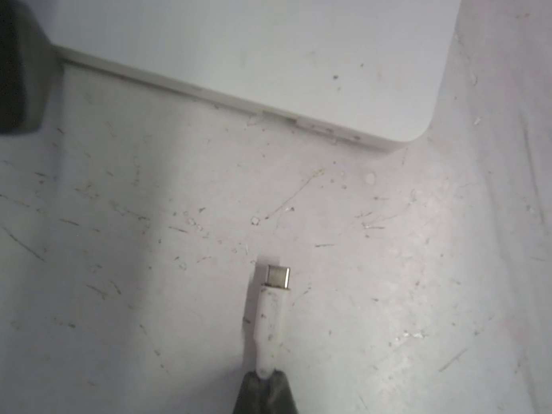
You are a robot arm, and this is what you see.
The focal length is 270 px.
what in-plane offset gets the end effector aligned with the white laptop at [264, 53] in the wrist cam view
0.2 cm left / 9.9 cm up
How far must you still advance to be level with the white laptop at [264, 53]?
5.1 cm
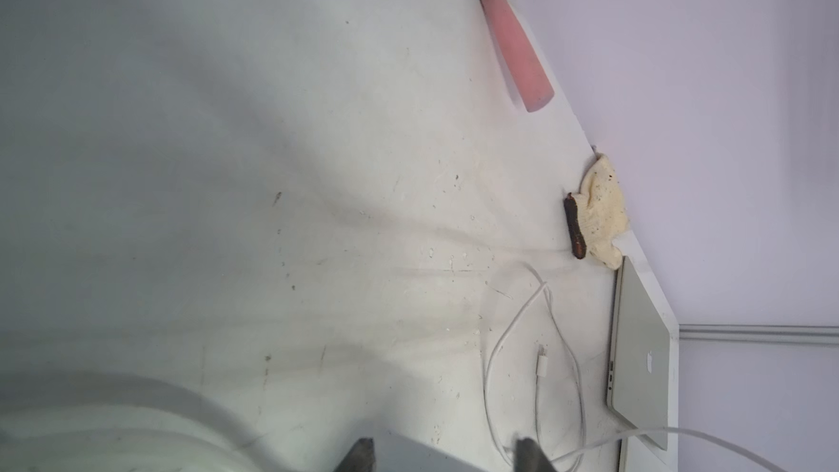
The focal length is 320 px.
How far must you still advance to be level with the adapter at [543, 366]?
17.1 cm
